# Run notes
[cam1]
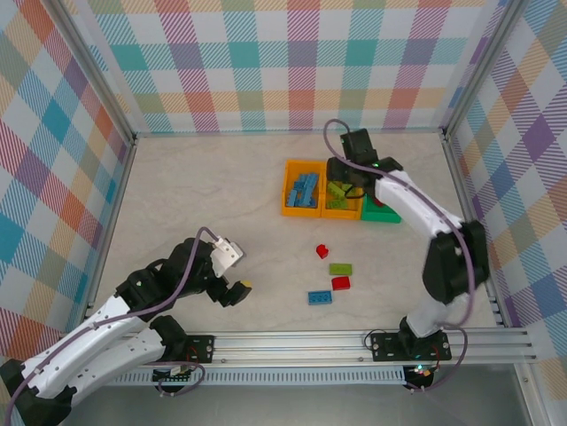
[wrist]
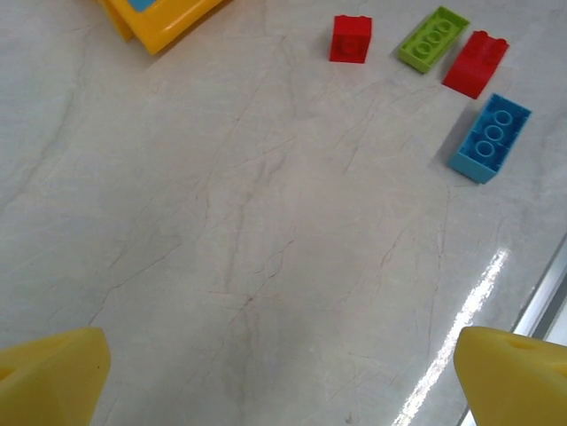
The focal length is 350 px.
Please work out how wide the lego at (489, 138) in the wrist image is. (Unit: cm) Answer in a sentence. My estimate is 3.3cm.
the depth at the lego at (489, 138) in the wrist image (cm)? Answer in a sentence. It's about 25.5cm away.
